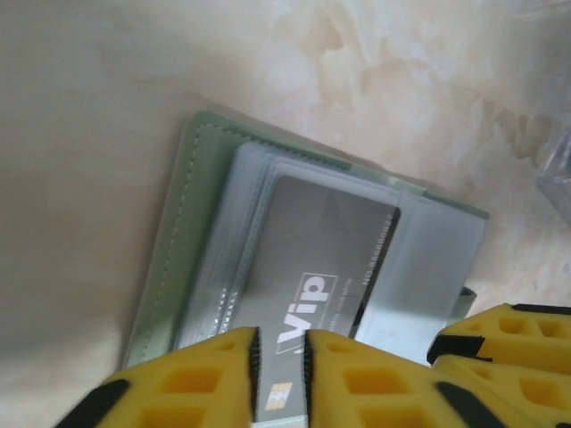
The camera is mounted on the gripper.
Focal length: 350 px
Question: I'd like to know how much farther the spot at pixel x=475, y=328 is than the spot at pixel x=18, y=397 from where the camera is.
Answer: 4.4 cm

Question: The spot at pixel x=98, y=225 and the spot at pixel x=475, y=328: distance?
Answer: 13.4 cm

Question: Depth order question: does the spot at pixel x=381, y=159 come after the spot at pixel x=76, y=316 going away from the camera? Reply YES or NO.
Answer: YES

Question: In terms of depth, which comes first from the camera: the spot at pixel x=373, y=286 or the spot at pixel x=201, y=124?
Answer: The spot at pixel x=201, y=124

